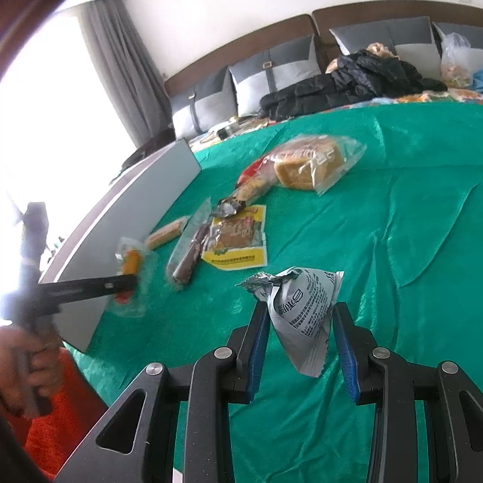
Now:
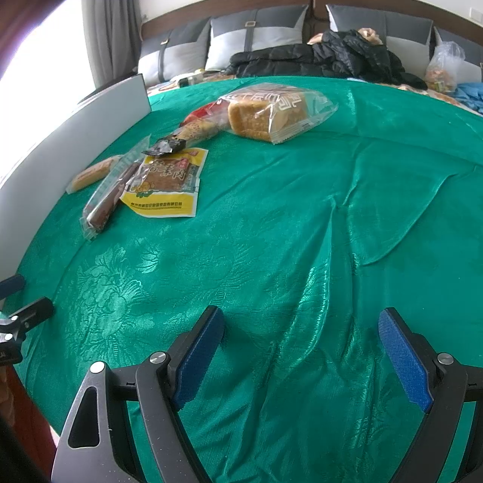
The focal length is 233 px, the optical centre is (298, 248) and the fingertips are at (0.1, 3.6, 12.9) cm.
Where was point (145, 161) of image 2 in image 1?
[214, 222]
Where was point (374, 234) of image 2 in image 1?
[409, 260]
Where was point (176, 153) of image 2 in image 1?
[239, 213]
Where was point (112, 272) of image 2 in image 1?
[204, 316]
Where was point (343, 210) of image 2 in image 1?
[384, 243]
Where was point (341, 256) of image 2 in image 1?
[384, 282]
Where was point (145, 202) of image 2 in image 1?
[223, 258]
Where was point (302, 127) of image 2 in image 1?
[340, 174]
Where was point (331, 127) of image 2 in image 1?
[365, 165]
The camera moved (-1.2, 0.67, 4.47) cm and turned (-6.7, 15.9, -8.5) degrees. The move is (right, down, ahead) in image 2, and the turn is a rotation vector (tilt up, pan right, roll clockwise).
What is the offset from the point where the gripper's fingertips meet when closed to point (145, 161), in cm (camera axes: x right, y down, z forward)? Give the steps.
Match in image 1: (214, 222)
Lens distortion: too large to triangulate
Depth by eye ~ 19.0 cm
Right of the camera ~ -15.9 cm
Down from the camera ~ -9.0 cm
From the fingertips = (right, down, depth) - fingertips = (-15.9, -9.0, 19.0) - (0.1, 3.6, 12.9) = (-16.0, -12.6, 6.1) cm
Would closing now pinch that exact spot? no
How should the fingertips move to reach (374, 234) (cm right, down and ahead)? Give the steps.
Match in image 1: (409, 260)
Lens distortion: too large to triangulate
Depth by eye ~ 15.3 cm
Right of the camera ~ 5.2 cm
Down from the camera ~ -1.0 cm
From the fingertips = (right, down, depth) - fingertips = (5.2, -1.0, 15.3) - (0.1, 3.6, 12.9) = (5.1, -4.6, 2.4) cm
Would closing now pinch that exact spot? no
